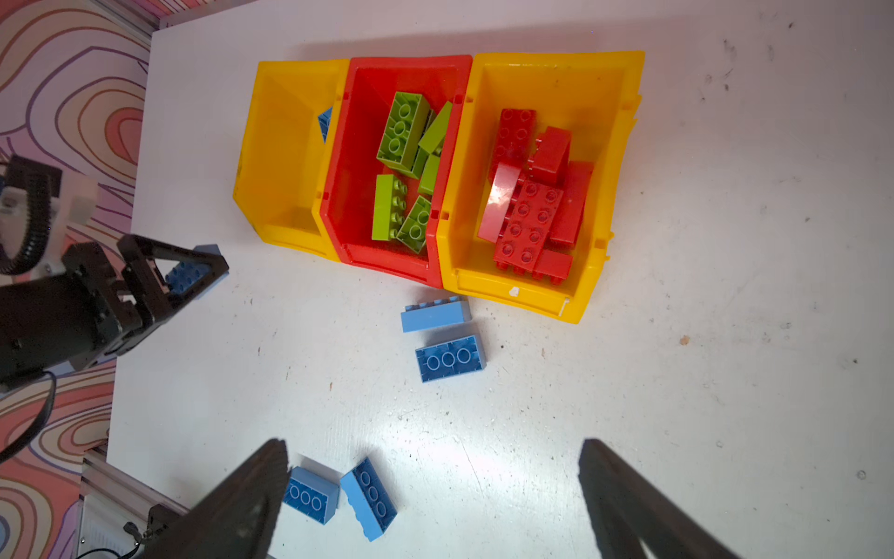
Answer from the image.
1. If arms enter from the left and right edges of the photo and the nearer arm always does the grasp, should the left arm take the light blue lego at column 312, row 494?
Yes
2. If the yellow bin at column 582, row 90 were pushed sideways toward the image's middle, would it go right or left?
Left
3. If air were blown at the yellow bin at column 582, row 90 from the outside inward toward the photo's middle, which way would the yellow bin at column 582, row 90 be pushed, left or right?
Left
